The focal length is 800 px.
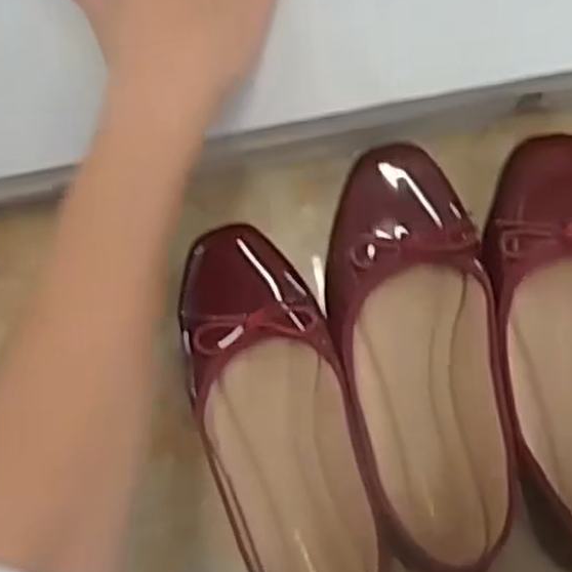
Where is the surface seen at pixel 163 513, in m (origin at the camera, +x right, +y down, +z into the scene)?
(-0.073, 0.136, 0.472)

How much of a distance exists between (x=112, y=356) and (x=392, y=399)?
0.184m

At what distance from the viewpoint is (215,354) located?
461 millimetres

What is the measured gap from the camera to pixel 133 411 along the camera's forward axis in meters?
0.344

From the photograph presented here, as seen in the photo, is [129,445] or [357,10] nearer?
[129,445]

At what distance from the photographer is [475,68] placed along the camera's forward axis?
1.488 ft

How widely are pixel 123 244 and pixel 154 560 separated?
220mm

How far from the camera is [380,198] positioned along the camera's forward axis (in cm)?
45.9

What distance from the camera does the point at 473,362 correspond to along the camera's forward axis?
453mm

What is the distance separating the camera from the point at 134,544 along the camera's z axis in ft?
1.538

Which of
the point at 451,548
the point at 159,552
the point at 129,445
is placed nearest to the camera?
the point at 129,445

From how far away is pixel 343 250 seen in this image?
46.2cm

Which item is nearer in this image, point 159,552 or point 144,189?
point 144,189

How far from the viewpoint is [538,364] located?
17.73 inches

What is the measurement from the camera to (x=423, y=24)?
1.508 ft

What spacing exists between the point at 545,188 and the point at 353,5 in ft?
0.491

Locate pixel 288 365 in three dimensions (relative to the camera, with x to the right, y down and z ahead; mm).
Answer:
(1, 47, 468)

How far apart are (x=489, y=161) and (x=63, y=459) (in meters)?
0.308

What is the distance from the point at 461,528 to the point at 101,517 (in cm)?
20.2

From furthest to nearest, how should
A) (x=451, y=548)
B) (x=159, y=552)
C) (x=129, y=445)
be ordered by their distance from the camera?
(x=159, y=552), (x=451, y=548), (x=129, y=445)

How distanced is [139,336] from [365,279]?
15.5 centimetres

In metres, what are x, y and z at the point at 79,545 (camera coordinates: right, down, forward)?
(-0.083, 0.104, 0.315)

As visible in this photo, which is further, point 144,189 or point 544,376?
point 544,376
